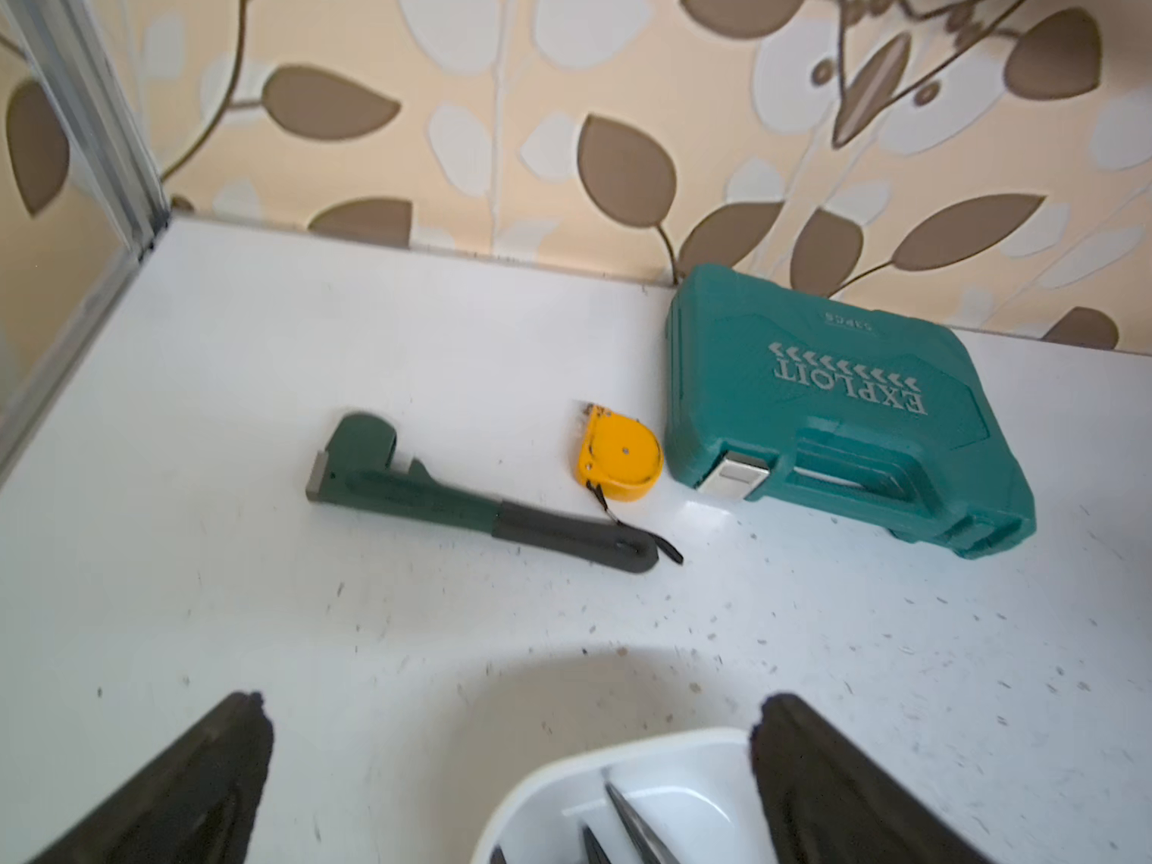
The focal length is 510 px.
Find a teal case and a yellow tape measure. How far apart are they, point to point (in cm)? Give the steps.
Teal case: at (821, 387), depth ≈ 37.2 cm
Yellow tape measure: at (618, 460), depth ≈ 35.0 cm
Gap in the image plane ≈ 16.1 cm
Depth gap = 37.2 - 35.0 = 2.2 cm
Distance = sqrt(gap in the image plane^2 + depth gap^2) = sqrt(16.1^2 + 2.2^2) = 16.2 cm
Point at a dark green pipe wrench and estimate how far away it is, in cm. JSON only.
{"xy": [356, 479], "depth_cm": 31.6}
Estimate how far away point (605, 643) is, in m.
0.301
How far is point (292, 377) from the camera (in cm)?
37.3
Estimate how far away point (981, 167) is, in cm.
44.1
